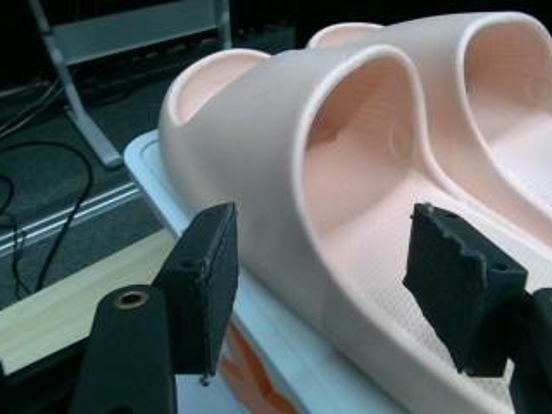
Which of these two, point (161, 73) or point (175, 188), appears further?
point (161, 73)

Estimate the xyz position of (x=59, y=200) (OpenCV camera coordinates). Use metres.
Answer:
(-0.761, -0.021, 1.346)

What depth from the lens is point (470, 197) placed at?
0.163m

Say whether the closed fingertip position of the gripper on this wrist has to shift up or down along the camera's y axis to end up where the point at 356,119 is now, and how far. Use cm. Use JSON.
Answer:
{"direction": "up", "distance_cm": 5.3}

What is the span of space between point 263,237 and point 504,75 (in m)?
0.179

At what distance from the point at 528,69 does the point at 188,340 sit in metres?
0.235

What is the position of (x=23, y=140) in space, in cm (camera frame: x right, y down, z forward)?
(-103.0, -27.1, 156.4)

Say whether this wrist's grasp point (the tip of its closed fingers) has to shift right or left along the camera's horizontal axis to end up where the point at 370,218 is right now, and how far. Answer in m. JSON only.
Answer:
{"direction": "right", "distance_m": 0.026}

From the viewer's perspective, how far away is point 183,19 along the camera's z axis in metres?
1.682

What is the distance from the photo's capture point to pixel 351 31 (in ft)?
0.850

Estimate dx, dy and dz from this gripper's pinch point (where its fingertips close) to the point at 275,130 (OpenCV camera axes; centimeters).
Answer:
(-1.5, -3.5, 2.0)

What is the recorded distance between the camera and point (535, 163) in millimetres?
184

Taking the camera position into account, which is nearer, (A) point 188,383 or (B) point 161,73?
(A) point 188,383

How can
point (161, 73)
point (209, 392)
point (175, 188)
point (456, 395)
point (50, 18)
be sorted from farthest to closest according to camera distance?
point (161, 73) > point (50, 18) > point (209, 392) > point (175, 188) > point (456, 395)

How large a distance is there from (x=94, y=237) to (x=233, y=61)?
1.202 meters

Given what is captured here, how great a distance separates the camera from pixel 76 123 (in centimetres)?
161.1

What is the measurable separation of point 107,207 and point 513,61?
1.339 m

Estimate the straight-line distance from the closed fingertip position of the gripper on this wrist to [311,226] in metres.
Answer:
0.021

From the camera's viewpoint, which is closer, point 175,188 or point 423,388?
point 423,388

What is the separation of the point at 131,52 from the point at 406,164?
215.7cm

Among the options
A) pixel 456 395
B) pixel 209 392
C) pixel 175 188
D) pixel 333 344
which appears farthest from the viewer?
pixel 209 392

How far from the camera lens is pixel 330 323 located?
0.138 meters

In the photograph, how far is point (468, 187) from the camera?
6.80 inches

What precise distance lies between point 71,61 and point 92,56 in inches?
3.21

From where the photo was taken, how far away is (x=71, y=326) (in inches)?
13.90

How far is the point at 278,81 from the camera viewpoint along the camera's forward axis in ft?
0.482

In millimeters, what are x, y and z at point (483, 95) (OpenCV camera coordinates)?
(127, -68, 221)
